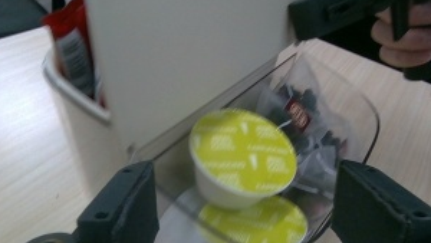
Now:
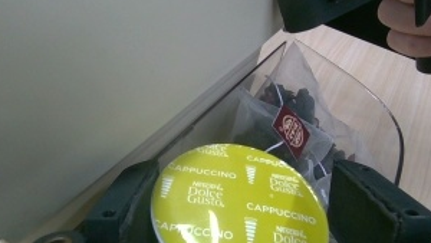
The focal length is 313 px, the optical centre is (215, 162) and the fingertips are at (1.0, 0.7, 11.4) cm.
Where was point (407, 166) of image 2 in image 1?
[401, 164]
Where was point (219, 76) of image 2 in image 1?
[246, 76]
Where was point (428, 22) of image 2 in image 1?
[406, 39]
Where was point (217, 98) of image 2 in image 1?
[245, 88]
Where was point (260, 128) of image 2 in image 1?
[275, 113]
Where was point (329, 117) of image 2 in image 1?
[327, 110]
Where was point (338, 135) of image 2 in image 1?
[333, 123]
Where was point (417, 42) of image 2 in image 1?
[401, 55]
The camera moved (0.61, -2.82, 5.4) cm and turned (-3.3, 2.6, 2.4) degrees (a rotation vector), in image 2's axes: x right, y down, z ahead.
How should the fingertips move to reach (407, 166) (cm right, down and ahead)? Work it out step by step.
Same point in image 1: (401, 164)
Lens distortion: small
Without the rotation = (401, 164) rotated by (3.3, -2.6, -2.4) degrees = (382, 139)
Shift in y = 139 − 166 = -27 px
Pixels from centre = 139 − 162 = -23 px
Depth = (focal length × move down − pixels from centre × move ahead) / shift = (313 × (-2.82) − (-23) × 5.4) / (-27) = (-882.66 − (-124.2)) / (-27) = -758.46 / (-27) = 28.1 cm
Right of the camera ≈ 17.4 cm
Down from the camera ≈ 0.3 cm
Offset = (right, down, depth) − fingertips = (17.4, 0.3, 28.1) − (1.0, 0.7, 11.4) = (16.4, -0.4, 16.7) cm
Would the fingertips close on that exact spot? no
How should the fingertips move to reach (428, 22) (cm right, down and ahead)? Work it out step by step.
Same point in image 1: (406, 39)
Lens distortion: small
Without the rotation = (406, 39) rotated by (3.3, -2.6, -2.4) degrees = (386, 14)
Shift in x = 386 − 428 = -42 px
Pixels from centre = 386 − 215 = 171 px
Depth = (focal length × move right − pixels from centre × move ahead) / shift = (313 × 0.61 − 171 × 5.4) / (-42) = (190.93 − 923.4) / (-42) = -732.47 / (-42) = 17.4 cm
Right of the camera ≈ 12.0 cm
Down from the camera ≈ -7.9 cm
Offset = (right, down, depth) − fingertips = (12.0, -7.9, 17.4) − (1.0, 0.7, 11.4) = (11.0, -8.6, 6.0) cm
Would the fingertips close on that exact spot? no
